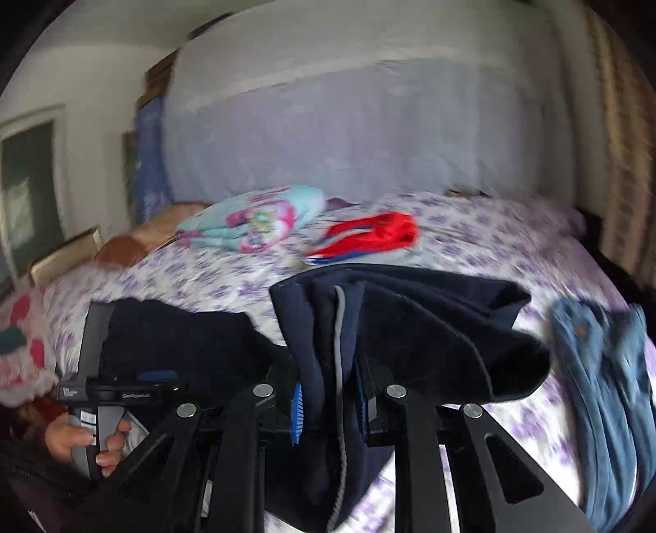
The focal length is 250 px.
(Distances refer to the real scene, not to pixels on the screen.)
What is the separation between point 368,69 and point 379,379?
3.301ft

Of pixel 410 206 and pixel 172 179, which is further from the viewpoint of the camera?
pixel 172 179

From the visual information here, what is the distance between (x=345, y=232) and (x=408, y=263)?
16.0 centimetres

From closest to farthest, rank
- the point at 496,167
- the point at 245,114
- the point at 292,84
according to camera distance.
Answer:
the point at 496,167, the point at 292,84, the point at 245,114

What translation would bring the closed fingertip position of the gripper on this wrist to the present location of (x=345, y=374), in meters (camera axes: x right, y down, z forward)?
(0.005, 0.003, -0.031)

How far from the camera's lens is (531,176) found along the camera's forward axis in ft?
2.006

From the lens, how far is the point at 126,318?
35.1cm

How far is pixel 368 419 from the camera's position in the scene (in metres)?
0.067

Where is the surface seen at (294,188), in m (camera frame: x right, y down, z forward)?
(-0.133, -0.343, 0.906)

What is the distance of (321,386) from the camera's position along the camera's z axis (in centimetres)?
9.7

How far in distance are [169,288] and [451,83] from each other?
3.453ft

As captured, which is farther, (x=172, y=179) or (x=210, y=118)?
(x=172, y=179)

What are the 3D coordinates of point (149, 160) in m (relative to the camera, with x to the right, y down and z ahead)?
(-1.200, -0.797, 1.225)

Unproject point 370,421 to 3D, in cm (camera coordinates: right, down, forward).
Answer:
(1.2, 4.2, 6.7)

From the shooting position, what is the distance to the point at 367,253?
473 millimetres

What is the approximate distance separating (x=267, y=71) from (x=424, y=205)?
855 millimetres

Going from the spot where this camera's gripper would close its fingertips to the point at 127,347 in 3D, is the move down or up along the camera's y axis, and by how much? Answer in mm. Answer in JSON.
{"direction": "down", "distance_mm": 71}

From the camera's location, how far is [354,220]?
583 millimetres

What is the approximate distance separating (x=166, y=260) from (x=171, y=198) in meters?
0.769

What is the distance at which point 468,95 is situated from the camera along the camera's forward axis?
57.9cm

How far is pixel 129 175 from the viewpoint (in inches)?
51.38

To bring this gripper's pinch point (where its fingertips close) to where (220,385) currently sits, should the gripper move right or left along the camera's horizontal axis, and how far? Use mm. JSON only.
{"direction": "left", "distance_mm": 129}

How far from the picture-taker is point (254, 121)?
0.886m

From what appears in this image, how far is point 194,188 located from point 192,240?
1.753 feet

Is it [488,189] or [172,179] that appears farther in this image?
[172,179]

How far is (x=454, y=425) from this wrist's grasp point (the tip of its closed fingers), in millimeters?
78

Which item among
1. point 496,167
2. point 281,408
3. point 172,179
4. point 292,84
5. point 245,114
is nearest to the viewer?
point 281,408
